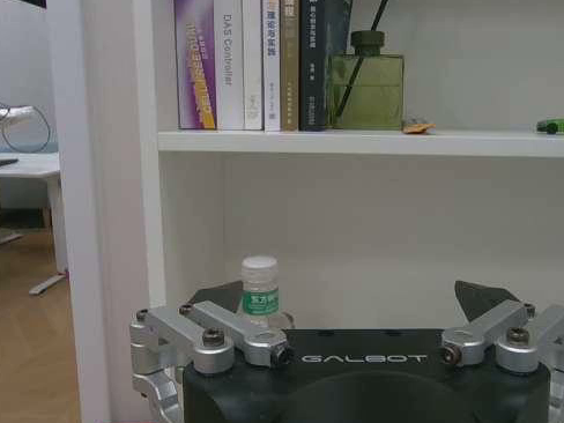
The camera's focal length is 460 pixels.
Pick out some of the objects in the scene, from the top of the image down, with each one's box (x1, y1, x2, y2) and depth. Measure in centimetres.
1. green glass diffuser bottle: [328, 30, 403, 129]; 54.2 cm
2. white plastic bottle: [240, 255, 292, 329]; 49.1 cm

